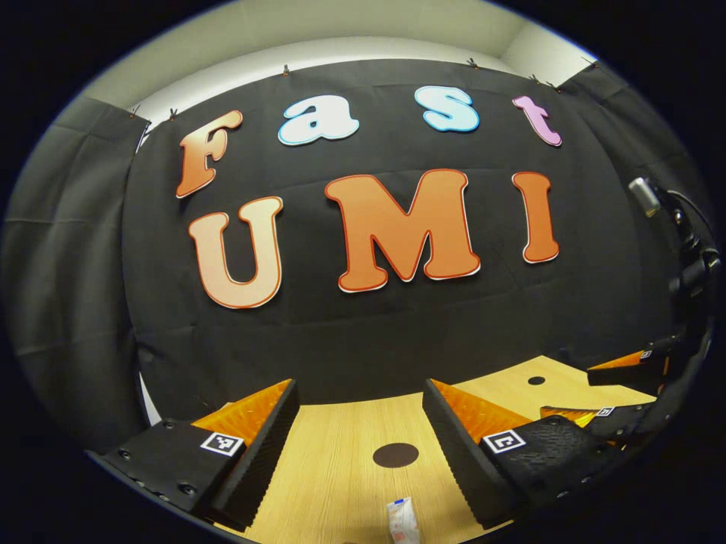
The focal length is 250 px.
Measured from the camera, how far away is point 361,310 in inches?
24.33

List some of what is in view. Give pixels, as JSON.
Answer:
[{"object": "toothpaste", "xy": [401, 520]}]

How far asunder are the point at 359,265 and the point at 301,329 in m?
0.248

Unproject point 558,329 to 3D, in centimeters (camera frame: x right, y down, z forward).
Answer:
(68.9, 22.3, 62.2)

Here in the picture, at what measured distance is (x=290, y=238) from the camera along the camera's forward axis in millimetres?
611

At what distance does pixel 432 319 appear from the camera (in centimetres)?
62.3

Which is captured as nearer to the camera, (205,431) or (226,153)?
(205,431)

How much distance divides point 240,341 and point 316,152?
65.9cm

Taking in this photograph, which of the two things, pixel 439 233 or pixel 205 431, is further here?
pixel 439 233

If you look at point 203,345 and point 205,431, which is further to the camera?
point 203,345

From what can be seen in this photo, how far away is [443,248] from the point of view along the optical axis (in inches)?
23.83

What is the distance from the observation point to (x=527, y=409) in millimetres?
423

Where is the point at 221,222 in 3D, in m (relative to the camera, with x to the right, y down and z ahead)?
(-0.413, -0.167, 0.611)

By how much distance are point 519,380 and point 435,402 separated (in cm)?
69.8

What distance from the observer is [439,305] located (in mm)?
622

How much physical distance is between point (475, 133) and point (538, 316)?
0.708 meters

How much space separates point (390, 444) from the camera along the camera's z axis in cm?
43.5

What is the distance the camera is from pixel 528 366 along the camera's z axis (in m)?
0.625
